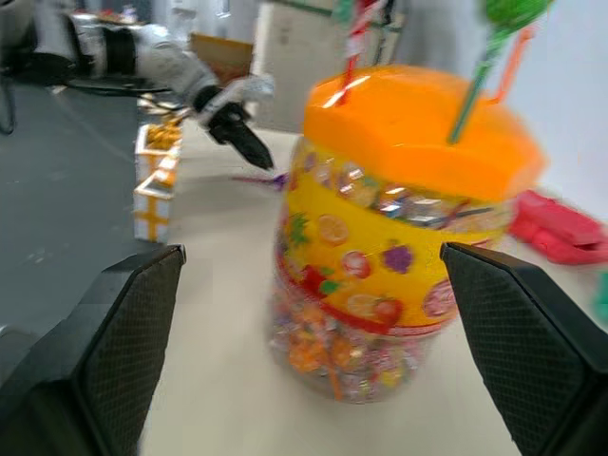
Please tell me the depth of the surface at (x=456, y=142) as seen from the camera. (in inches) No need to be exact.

Roughly 6 inches from the viewpoint.

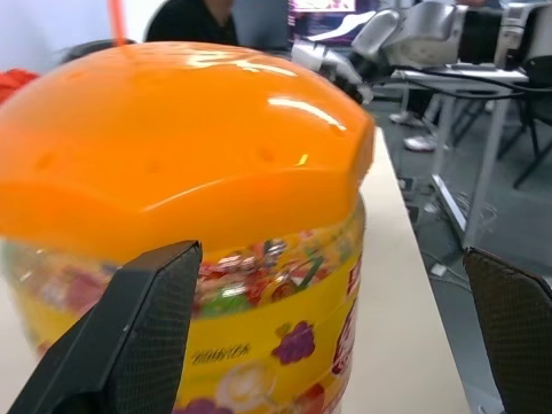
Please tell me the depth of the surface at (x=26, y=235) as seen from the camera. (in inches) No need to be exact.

Roughly 4 inches from the viewpoint.

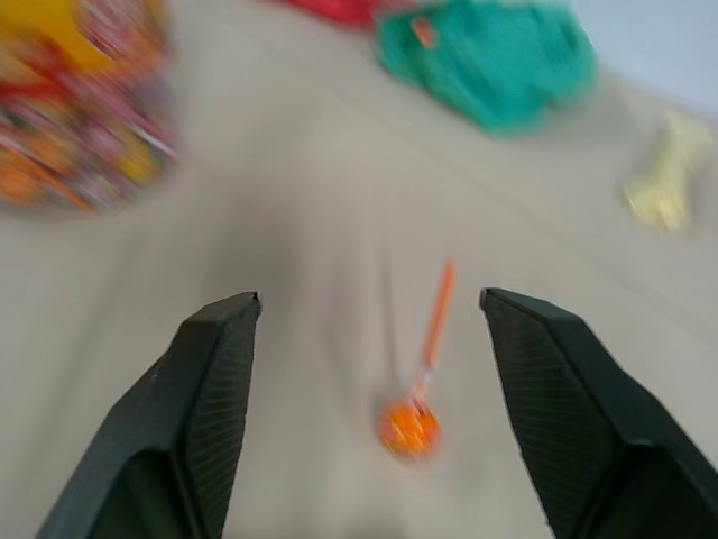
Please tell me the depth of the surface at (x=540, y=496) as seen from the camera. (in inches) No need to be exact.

Roughly 3 inches from the viewpoint.

